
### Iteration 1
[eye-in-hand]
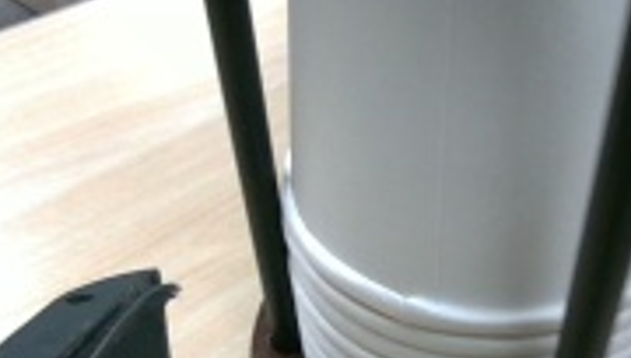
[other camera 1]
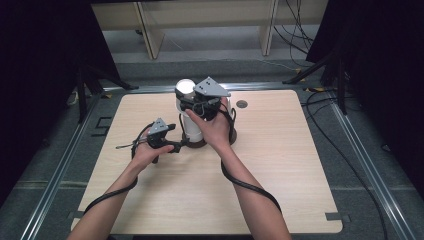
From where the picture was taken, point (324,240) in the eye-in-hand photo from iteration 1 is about 4.7 in away.

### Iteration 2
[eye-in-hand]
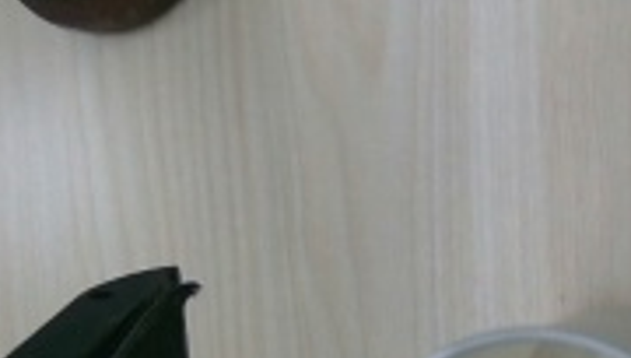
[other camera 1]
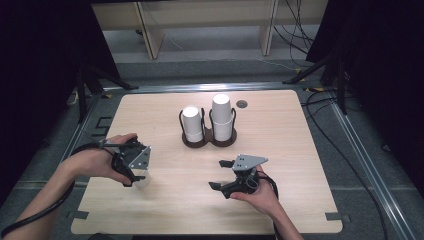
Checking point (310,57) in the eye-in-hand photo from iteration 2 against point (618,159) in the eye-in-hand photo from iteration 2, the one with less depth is point (618,159) in the eye-in-hand photo from iteration 2.
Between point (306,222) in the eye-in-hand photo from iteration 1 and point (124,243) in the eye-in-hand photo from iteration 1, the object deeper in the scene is point (124,243) in the eye-in-hand photo from iteration 1.
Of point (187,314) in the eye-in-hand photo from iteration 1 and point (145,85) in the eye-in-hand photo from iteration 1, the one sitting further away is point (145,85) in the eye-in-hand photo from iteration 1.
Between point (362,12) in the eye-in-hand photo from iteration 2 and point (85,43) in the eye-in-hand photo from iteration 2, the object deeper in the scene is point (85,43) in the eye-in-hand photo from iteration 2.
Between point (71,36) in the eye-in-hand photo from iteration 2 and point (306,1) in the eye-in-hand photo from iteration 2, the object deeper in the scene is point (71,36) in the eye-in-hand photo from iteration 2.
